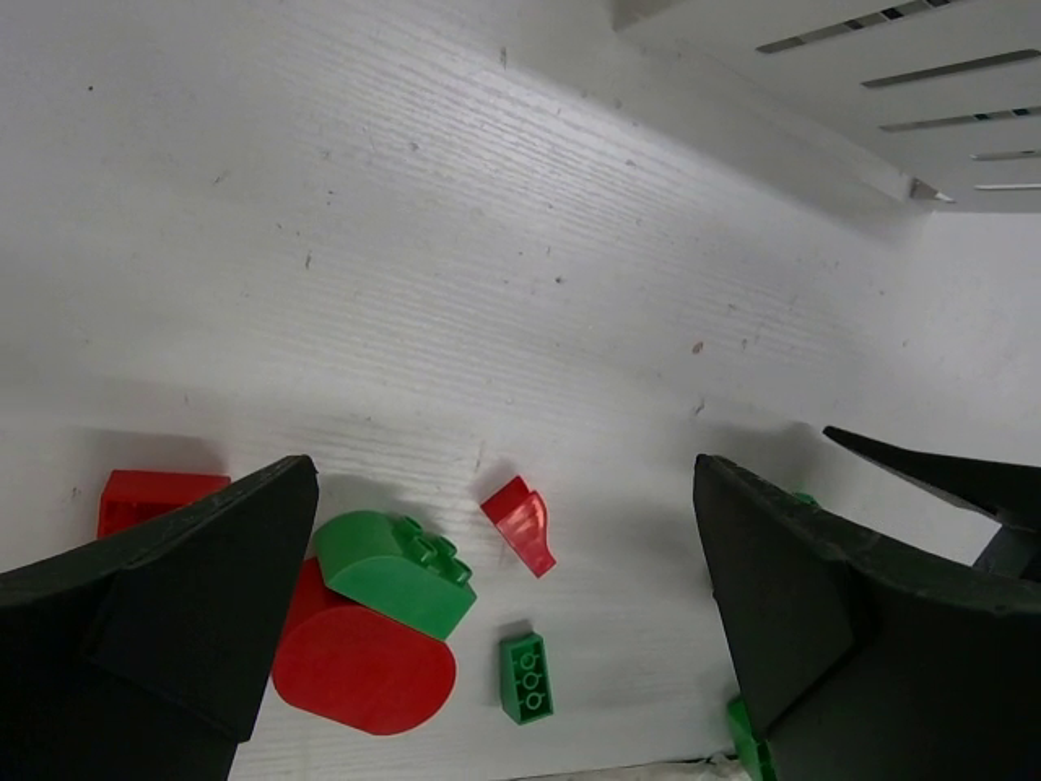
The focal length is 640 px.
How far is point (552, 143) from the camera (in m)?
0.210
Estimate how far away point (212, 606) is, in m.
0.103
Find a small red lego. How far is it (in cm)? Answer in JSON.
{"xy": [518, 513], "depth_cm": 22.9}
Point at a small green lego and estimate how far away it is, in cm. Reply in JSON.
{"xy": [402, 570], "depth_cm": 19.5}
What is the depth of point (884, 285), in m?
0.295
